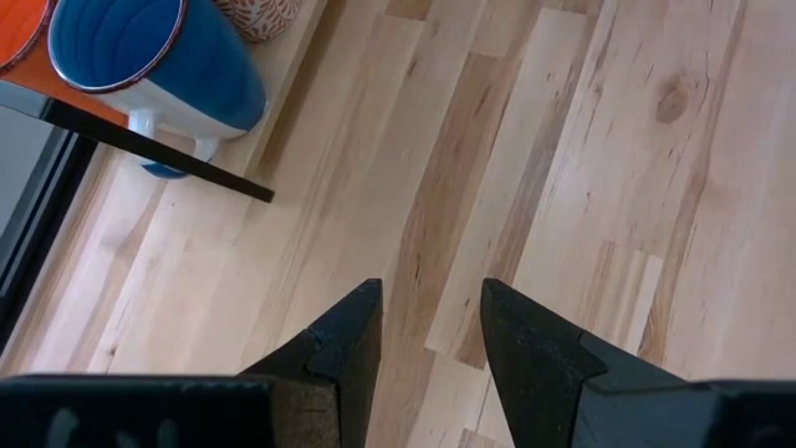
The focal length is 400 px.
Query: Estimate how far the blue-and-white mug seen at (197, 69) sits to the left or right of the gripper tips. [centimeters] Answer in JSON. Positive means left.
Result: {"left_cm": 12.4}
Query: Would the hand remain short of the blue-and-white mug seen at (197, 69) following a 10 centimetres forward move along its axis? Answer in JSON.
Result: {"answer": true}
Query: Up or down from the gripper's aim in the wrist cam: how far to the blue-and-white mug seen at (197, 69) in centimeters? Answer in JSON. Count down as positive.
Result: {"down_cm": -6.2}
